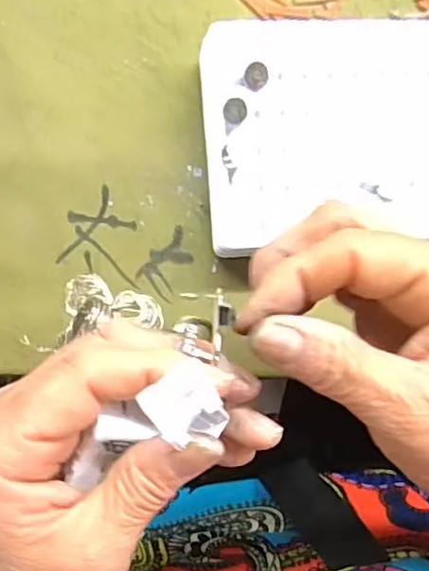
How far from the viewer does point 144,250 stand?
292 millimetres

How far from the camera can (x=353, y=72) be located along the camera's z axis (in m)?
0.297

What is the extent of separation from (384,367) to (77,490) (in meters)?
0.104

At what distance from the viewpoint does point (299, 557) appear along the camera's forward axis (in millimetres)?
295

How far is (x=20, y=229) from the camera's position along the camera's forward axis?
28.2cm

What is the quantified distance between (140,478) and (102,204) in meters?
0.151

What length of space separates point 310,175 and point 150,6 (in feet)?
0.358

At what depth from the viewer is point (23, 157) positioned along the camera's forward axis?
0.289 meters

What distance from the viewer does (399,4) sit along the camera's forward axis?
33.1 cm

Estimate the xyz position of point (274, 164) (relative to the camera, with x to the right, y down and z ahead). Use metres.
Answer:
(0.026, -0.049, 0.282)

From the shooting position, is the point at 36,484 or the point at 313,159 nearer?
the point at 36,484

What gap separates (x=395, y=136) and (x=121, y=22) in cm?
13.5

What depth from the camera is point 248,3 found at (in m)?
0.318

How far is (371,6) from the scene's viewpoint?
329mm

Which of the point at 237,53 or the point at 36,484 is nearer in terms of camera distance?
the point at 36,484

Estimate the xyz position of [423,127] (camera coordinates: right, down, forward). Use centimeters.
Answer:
(9.5, -6.8, 29.5)

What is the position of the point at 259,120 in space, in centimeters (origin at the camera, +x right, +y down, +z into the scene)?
(1.9, -6.8, 28.5)

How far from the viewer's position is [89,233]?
28.9 centimetres
